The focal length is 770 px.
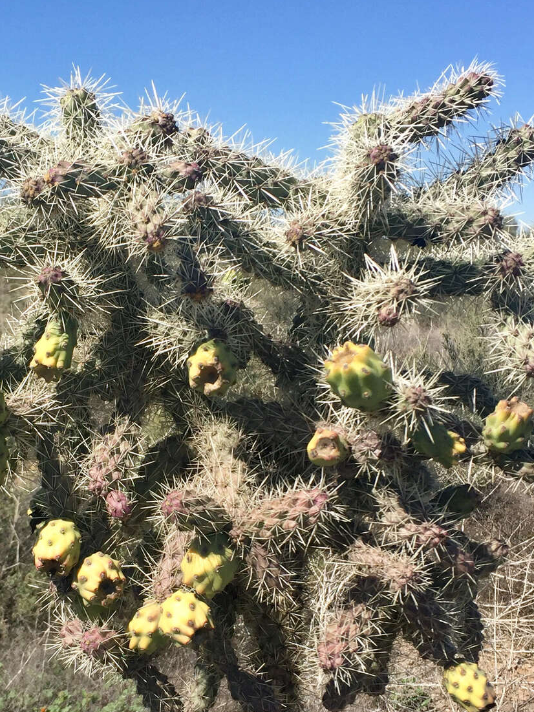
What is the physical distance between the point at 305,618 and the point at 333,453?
47 cm

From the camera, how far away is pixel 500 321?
167 cm

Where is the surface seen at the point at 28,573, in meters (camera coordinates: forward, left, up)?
(5.53, 1.80, -1.63)

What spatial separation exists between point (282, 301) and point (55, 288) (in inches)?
23.6

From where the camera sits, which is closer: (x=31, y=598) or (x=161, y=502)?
(x=161, y=502)

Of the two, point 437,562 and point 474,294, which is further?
point 474,294

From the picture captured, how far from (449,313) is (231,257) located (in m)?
0.78

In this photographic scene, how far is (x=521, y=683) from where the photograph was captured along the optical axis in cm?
401

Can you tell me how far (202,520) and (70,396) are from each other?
0.39 m

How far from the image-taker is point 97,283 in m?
1.48

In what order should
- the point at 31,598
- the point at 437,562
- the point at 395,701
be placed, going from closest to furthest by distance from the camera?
the point at 437,562 → the point at 395,701 → the point at 31,598

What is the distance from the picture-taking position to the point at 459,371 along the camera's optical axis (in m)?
1.75

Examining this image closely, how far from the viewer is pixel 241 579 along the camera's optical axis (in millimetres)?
1499

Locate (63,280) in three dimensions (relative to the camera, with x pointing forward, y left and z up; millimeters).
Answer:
(1384, 366, 133)

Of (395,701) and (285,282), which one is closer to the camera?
(285,282)

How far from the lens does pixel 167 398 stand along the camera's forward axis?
5.40 ft

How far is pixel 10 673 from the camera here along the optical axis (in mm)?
4497

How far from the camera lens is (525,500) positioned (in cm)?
703

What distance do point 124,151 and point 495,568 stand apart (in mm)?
1140

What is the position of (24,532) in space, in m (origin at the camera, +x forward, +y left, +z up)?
(6.03, 1.98, -1.43)

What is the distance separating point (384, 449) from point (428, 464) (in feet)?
1.34

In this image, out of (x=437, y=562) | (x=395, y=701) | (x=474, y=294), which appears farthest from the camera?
(x=395, y=701)

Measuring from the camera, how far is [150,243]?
135cm
